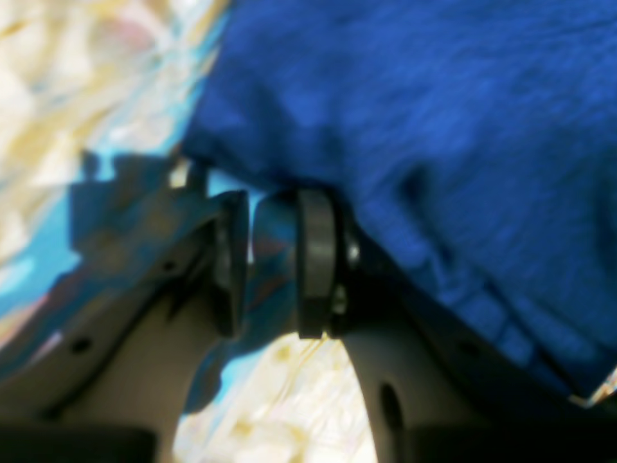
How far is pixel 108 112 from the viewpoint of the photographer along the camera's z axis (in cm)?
9.7

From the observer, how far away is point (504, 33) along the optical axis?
141 millimetres

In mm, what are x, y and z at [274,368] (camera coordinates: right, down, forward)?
(-14, 54, 137)

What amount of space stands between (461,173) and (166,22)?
11.6 centimetres

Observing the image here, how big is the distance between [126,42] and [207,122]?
0.030 meters

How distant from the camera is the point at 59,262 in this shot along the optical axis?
100 millimetres

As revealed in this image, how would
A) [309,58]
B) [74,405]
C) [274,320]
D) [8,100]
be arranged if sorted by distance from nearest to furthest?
[74,405], [8,100], [309,58], [274,320]

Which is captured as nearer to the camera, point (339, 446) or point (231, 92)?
point (231, 92)

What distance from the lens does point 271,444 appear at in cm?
14.4

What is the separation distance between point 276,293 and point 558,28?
0.158 metres

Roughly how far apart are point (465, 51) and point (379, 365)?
0.119 meters

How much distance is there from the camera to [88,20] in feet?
0.297

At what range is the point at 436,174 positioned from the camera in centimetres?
13.7

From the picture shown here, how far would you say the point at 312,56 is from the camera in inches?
4.38

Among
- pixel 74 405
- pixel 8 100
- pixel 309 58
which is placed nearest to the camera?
pixel 74 405

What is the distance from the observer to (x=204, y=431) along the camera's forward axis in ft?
0.430

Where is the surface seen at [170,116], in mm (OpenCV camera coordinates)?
(-42, -35, 104)

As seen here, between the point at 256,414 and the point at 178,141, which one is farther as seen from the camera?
the point at 256,414

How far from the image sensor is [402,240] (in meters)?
0.137

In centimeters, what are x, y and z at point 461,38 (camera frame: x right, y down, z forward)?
(5.6, -7.2, 13.4)

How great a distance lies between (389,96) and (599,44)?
11.2 centimetres

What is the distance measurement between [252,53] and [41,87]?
6.0 cm

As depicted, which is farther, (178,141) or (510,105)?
(510,105)
